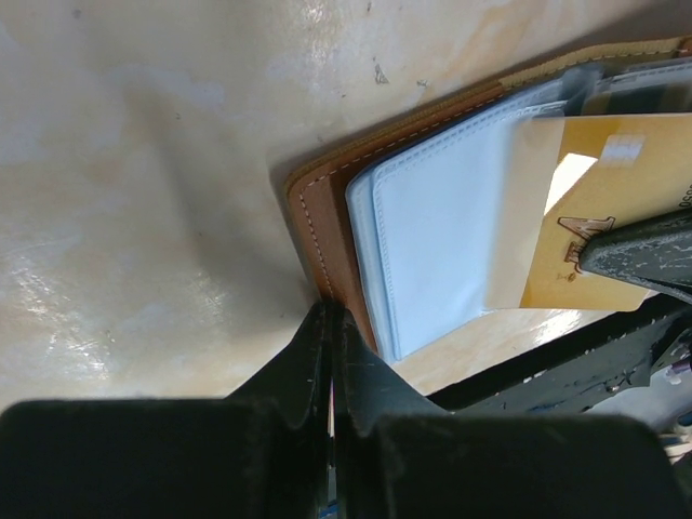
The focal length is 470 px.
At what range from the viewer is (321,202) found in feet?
0.371

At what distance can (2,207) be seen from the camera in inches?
3.31

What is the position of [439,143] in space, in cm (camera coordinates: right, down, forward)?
(2.2, -2.7, 11.0)

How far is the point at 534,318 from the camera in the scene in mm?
228

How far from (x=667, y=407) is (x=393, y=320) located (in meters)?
0.579

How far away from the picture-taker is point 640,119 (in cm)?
11.4

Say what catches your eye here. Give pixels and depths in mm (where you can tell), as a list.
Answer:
- orange-yellow plastic credit card (642, 183): 127 mm
- pale clear inner pockets (431, 238)

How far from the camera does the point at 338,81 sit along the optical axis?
3.78 inches

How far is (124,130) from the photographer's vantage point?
0.084m

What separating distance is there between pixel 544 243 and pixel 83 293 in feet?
0.426

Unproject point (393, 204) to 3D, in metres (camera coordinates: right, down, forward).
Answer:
(0.012, -0.014, 0.117)

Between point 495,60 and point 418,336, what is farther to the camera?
point 418,336

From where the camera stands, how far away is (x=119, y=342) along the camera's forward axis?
0.397ft

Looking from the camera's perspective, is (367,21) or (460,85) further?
(460,85)

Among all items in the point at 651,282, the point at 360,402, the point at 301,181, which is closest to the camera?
the point at 360,402

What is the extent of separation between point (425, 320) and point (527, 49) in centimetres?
8.7

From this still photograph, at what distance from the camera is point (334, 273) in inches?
5.18

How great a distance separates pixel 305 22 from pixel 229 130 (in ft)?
0.082
